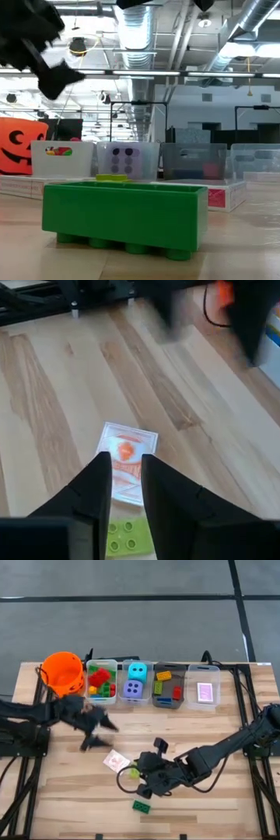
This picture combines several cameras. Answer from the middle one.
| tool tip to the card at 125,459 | 0.197 m |
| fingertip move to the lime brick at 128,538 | right by 0.014 m, then down by 0.144 m, then forward by 0.105 m |
